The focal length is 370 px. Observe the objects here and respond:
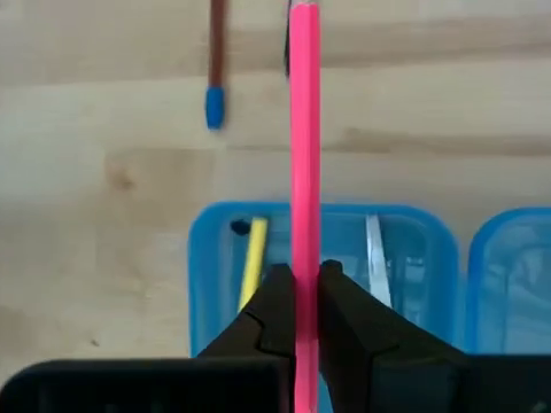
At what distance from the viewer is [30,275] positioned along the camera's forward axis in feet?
1.02

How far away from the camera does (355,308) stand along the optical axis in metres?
0.08

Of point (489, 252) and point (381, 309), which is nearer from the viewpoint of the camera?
point (381, 309)

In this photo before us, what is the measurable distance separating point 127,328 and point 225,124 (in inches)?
6.78

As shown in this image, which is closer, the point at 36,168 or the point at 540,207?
the point at 540,207

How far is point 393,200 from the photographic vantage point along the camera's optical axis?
20.8 cm

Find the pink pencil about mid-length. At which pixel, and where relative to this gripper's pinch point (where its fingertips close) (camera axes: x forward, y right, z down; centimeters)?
[304,248], offset (-1.5, 0.0, -1.0)

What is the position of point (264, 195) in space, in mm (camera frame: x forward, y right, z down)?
(234, -7, -7)

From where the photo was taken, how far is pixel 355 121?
0.21 m

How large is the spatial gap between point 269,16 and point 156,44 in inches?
3.25

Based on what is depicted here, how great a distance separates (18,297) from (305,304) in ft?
1.08

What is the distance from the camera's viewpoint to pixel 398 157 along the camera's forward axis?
0.21 metres

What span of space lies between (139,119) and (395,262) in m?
0.20

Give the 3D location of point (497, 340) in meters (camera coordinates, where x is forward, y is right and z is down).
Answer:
(0.194, 0.115, 0.069)

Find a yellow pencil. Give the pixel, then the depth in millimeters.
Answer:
[253, 258], 227 millimeters

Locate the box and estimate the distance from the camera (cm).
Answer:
(417, 240), 20.3 cm

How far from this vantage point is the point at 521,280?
188mm

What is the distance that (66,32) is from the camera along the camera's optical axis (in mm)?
278

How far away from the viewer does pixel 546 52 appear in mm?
180

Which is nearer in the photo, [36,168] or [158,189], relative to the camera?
[158,189]
